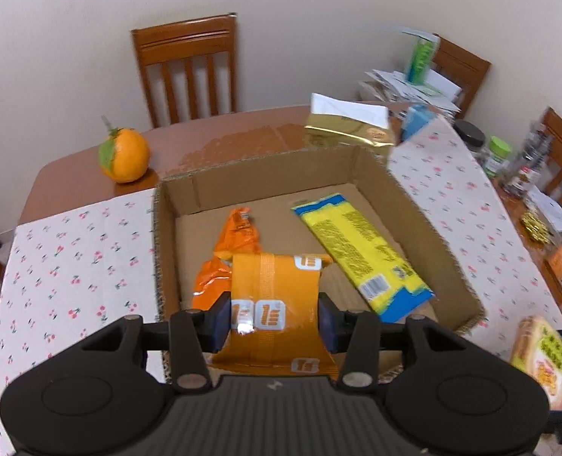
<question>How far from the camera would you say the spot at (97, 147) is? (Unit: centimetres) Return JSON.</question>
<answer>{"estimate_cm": 45.0}</answer>
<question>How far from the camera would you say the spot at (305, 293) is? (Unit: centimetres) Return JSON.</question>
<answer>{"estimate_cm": 14.3}</answer>
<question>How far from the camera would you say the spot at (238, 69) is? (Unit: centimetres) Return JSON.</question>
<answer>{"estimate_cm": 103.6}</answer>
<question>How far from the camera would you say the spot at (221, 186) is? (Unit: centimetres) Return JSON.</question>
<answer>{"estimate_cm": 31.8}</answer>
